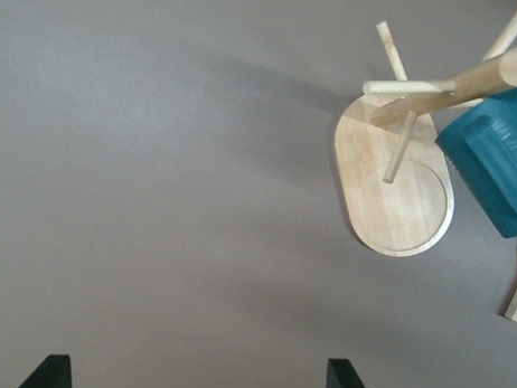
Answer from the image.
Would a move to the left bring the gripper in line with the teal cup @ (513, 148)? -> no
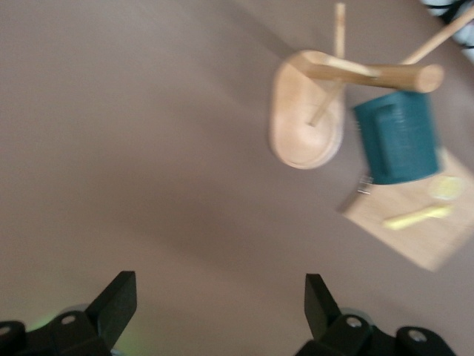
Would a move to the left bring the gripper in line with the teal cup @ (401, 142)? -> no
